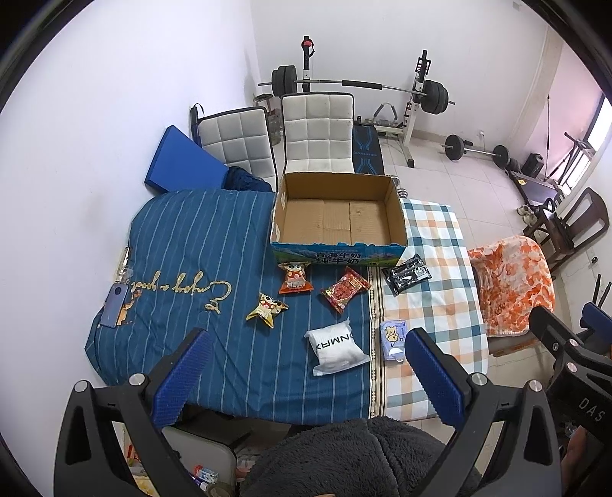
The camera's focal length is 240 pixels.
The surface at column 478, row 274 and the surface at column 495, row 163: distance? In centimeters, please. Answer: Best guess: 247.9 centimeters.
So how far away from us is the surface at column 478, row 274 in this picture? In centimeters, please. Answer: It's 76.7 centimeters away.
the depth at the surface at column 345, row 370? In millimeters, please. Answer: Approximately 499 millimeters.
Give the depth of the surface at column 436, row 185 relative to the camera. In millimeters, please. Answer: Depth: 1788 millimeters.
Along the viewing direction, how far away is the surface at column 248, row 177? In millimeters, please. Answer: Roughly 1168 millimeters.
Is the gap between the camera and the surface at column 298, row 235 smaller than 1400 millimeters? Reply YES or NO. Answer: YES
